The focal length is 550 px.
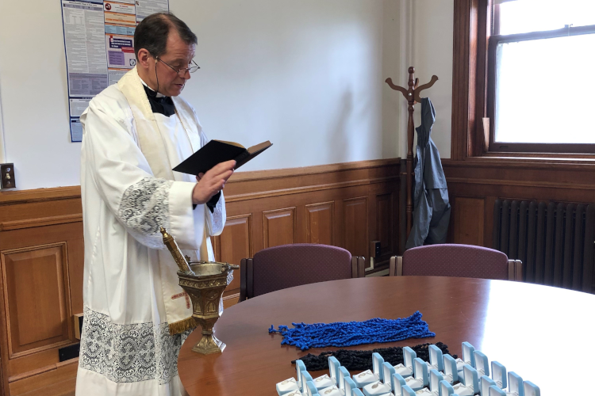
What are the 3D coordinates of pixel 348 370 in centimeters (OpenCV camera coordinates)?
(12, 40, 128)

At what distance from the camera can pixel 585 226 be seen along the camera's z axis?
3.82 metres

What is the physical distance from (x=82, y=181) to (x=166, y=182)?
0.33 m

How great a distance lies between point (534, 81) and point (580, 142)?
59 cm

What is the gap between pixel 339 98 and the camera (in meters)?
4.32

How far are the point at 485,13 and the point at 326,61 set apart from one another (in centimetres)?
138

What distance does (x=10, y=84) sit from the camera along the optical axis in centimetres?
255

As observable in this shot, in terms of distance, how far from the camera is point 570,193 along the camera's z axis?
395 centimetres

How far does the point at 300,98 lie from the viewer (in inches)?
157

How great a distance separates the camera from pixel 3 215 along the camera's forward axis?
2.53 metres

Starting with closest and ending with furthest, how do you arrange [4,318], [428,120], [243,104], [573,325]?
[573,325], [4,318], [243,104], [428,120]

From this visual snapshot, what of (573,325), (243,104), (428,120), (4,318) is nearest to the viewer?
(573,325)

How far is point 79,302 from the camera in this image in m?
2.86

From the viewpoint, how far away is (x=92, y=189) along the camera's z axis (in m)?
1.74

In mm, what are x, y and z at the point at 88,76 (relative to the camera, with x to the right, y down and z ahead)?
(-1076, -627, 2811)

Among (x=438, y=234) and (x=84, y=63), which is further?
(x=438, y=234)

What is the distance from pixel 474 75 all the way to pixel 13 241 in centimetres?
358

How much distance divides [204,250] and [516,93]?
3.33m

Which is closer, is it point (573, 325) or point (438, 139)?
point (573, 325)

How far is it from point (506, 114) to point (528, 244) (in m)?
1.09

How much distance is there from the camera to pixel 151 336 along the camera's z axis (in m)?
1.76

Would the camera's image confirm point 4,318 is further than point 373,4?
No

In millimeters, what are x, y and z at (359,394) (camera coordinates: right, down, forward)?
(116, 367, 1016)
